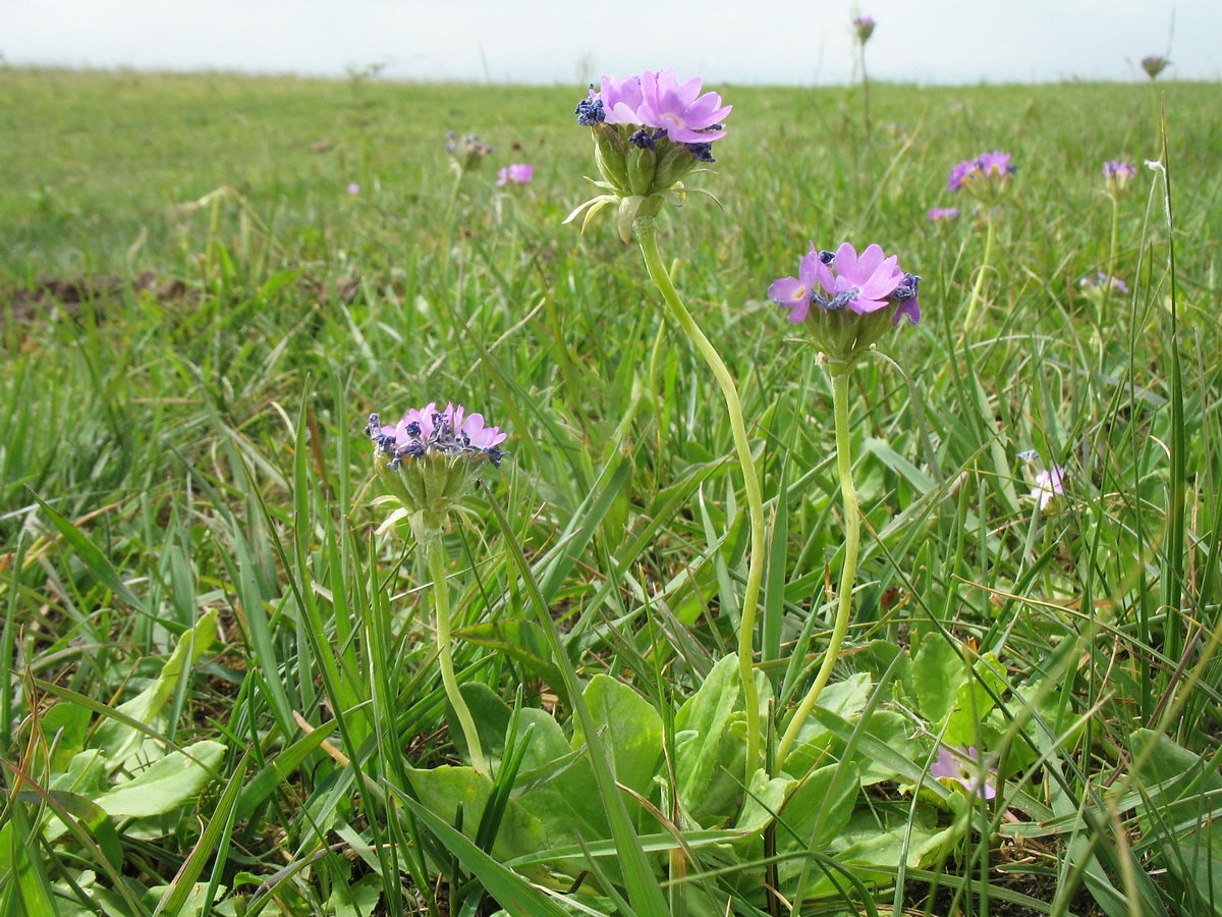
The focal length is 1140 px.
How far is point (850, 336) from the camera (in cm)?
22.4
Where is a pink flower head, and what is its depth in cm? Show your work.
Pixel: (847, 283)
Edges: (769, 286), (917, 283)
Size in the image = √((917 − 769)² + (286 − 283)²) = 148 px
Real size ≈ 2.9 cm
Distance from the camera = focal length × real size / size in the image = 1140 × 2.9 / 148 = 22.3 cm
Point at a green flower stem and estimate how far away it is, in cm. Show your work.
Pixel: (745, 461)
Edges: (648, 216), (751, 774)
Size in the image = √((751 − 648)² + (774 − 216)²) = 567 px
Real size ≈ 10.9 cm
Distance from the camera = focal length × real size / size in the image = 1140 × 10.9 / 567 = 21.9 cm
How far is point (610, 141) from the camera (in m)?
0.219
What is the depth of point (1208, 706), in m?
0.236
